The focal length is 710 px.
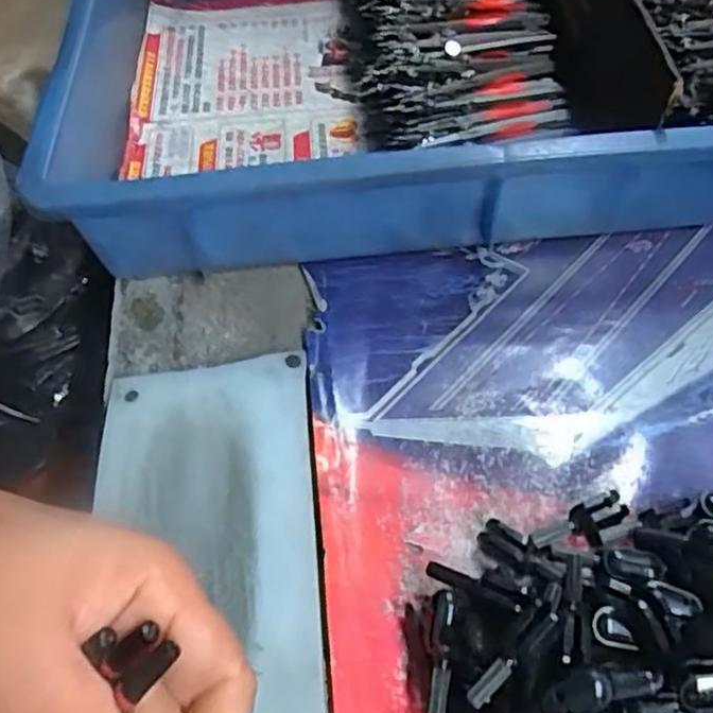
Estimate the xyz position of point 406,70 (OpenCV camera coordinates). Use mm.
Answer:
(28, -159, 377)

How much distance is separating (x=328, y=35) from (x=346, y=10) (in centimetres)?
3.8

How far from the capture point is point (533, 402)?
0.336 m

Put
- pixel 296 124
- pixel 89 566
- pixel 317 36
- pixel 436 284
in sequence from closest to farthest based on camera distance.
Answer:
pixel 89 566 → pixel 436 284 → pixel 296 124 → pixel 317 36

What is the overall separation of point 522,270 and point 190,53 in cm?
28.6

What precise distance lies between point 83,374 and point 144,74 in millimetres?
226

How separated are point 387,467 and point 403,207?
4.81 inches

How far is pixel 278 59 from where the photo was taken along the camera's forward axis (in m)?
0.476

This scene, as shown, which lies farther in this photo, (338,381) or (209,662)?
(338,381)

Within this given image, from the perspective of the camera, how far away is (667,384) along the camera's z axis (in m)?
0.338

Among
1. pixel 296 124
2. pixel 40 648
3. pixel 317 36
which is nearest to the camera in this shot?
pixel 40 648

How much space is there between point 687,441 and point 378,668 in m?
0.169

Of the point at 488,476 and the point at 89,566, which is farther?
the point at 488,476

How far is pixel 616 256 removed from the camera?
0.379m

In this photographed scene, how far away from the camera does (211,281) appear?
0.386 meters

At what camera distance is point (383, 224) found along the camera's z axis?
0.349 m

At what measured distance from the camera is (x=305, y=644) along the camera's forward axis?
11.18 inches

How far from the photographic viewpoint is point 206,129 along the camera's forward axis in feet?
1.456

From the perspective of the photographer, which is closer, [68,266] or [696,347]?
[696,347]

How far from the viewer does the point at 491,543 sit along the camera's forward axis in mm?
294

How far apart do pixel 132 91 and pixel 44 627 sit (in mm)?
361

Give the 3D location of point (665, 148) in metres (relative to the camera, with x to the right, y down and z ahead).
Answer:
(0.143, -0.097, 0.314)

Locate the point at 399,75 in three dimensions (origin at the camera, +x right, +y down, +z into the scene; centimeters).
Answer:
(2.4, -15.8, 38.2)
